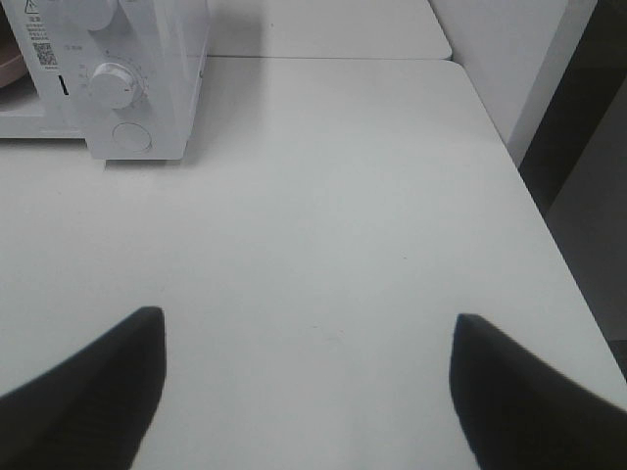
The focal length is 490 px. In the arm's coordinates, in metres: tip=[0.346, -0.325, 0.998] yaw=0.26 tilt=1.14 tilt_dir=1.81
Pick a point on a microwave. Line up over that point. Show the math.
Microwave: at (147, 99)
Where the gripper would land: below the picture
Gap right in the picture ≈ -0.138 m
Gap up in the picture ≈ 0.332 m
Picture right, in the arm's axes = (cos(yaw), sin(yaw)) = (cos(0.26), sin(0.26)) = (0.966, 0.257)
Picture up, in the arm's axes = (-sin(yaw), cos(yaw)) = (-0.257, 0.966)
Move = gap right × picture right + gap up × picture up = -0.138 × (0.966, 0.257) + 0.332 × (-0.257, 0.966) = (-0.219, 0.285) m
New position = tip + move = (0.346, -0.325) + (-0.219, 0.285) = (0.127, -0.040) m
Distance to move = √((-0.219)² + 0.285²) = 0.359 m
Lined up before moving (within 0.02 m)? 0.359 ≥ 0.02, so no
